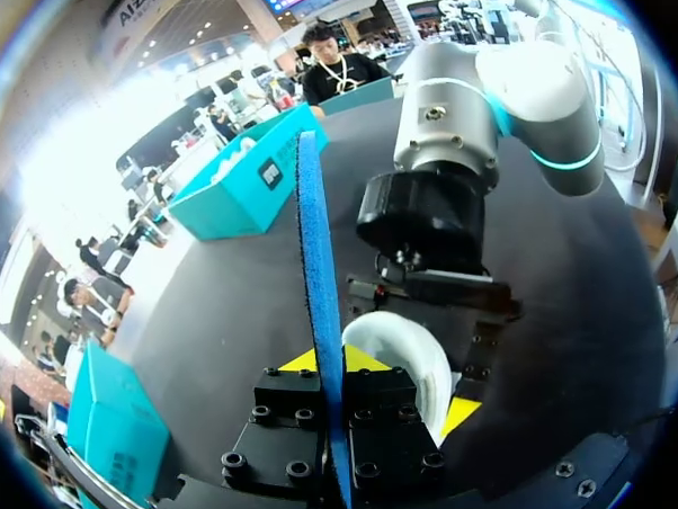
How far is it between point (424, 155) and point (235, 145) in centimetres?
71.0

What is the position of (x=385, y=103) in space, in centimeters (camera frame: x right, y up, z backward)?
(16.5, 52.8, -70.1)

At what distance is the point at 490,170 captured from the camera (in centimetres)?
15.1

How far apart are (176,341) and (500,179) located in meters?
0.626

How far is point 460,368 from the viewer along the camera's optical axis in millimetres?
173

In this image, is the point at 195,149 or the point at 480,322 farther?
the point at 195,149

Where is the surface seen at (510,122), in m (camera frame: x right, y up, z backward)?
(0.161, 0.124, -0.154)

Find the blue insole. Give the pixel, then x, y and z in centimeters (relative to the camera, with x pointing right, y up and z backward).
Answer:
(318, 273), at (-0.7, -0.6, -7.4)

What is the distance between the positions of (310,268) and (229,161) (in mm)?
628

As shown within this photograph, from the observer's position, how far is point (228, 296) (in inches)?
14.72

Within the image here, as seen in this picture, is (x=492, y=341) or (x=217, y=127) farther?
(x=217, y=127)

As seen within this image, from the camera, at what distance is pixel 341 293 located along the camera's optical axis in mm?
283

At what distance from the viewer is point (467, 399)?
113 mm

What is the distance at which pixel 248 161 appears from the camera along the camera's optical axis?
40.0cm

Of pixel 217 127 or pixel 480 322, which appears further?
pixel 217 127

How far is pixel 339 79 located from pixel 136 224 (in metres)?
4.298

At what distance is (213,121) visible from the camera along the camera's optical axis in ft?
13.970

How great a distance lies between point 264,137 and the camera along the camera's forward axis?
0.428m
